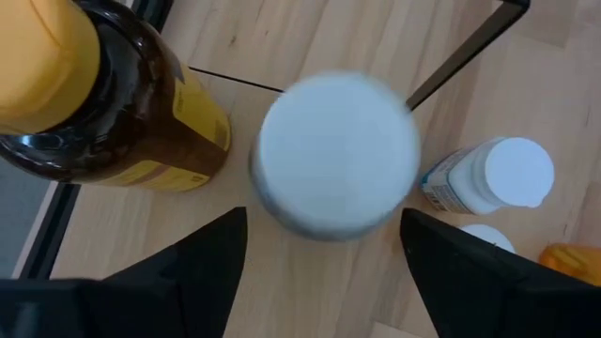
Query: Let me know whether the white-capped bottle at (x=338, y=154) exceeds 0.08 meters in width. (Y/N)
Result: N
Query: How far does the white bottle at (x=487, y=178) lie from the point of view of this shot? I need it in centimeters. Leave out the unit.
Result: 16.8
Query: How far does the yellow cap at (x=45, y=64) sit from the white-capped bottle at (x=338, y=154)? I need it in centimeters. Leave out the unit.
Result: 8.2
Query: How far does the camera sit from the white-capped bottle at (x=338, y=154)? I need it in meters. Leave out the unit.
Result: 0.092
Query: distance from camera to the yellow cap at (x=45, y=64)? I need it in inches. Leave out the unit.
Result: 3.1
